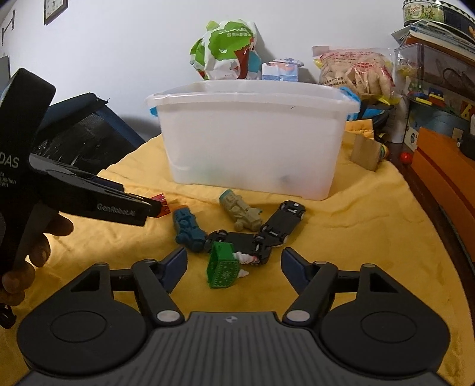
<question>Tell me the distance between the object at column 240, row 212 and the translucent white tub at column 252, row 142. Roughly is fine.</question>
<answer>~9 centimetres</answer>
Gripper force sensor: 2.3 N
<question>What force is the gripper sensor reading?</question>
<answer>2.3 N</answer>
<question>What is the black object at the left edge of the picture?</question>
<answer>It looks like a camera.</answer>
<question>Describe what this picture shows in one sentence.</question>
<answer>A black gripper is above a wooden table with a small group of colored block-like pieces and a white bin, with chairs and packaged items in the background.</answer>
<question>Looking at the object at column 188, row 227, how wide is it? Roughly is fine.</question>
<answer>~3 centimetres</answer>
